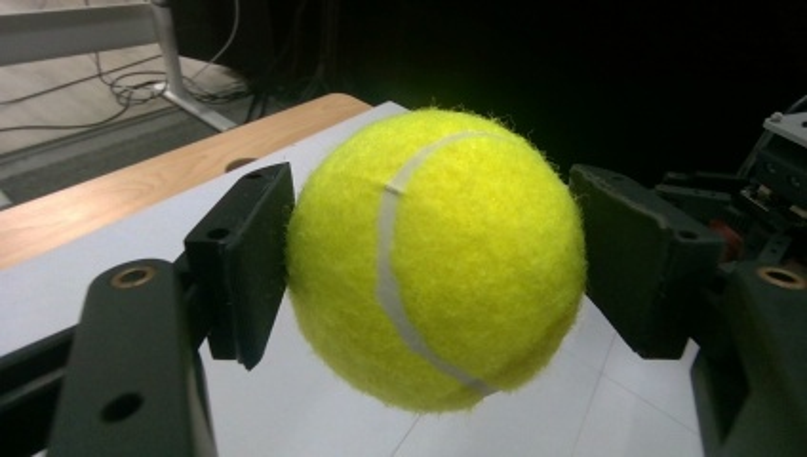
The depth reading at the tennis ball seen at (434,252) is 7.6 cm.
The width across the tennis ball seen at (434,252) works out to 6.4 cm.
